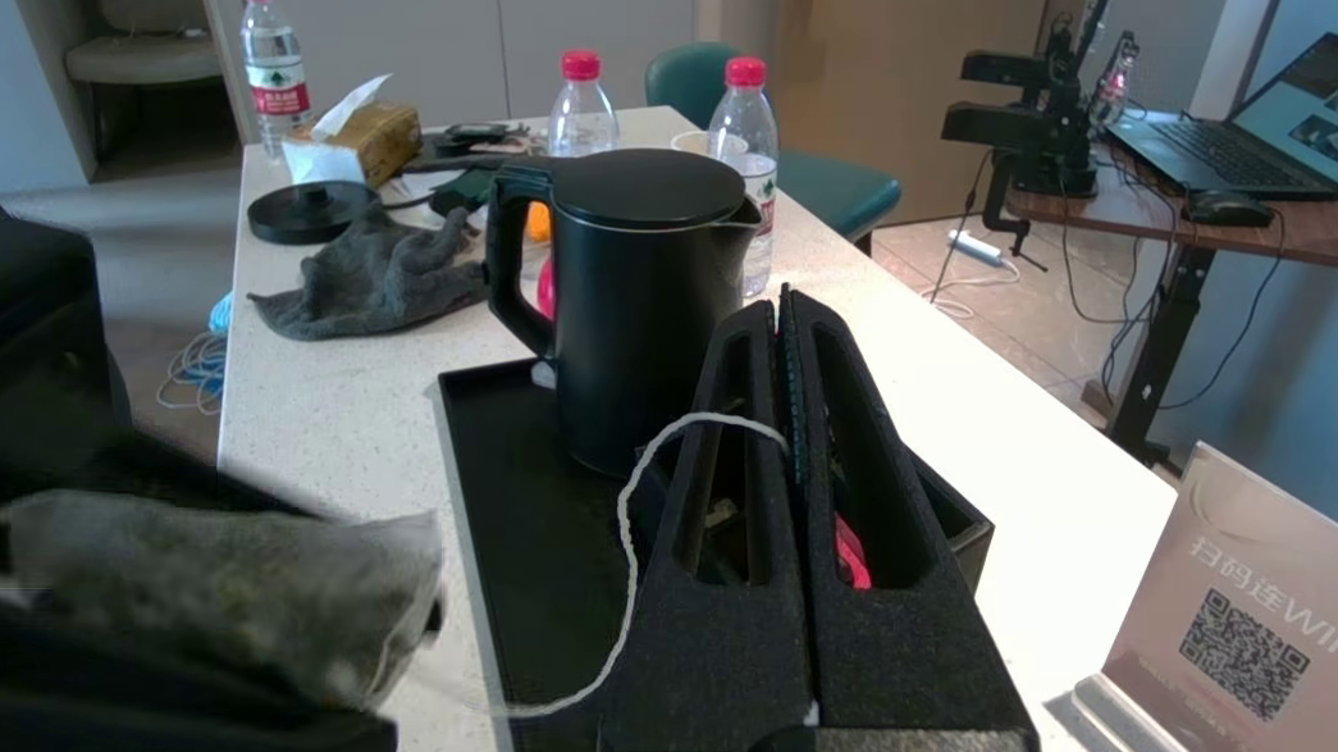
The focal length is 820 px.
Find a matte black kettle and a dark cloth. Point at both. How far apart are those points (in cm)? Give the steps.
Matte black kettle: at (653, 210), depth ≈ 47.8 cm
Dark cloth: at (386, 281), depth ≈ 70.6 cm
Offset across the image ≈ 24.8 cm
Depth offset = 70.6 - 47.8 = 22.8 cm
Straight-line distance = √(offset across the image² + depth offset²) = √(24.8² + 22.8²) = 33.7 cm
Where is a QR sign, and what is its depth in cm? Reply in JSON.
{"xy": [1240, 652], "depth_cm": 35.0}
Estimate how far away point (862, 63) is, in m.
2.472
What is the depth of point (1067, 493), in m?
0.547
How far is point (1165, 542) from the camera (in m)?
0.372
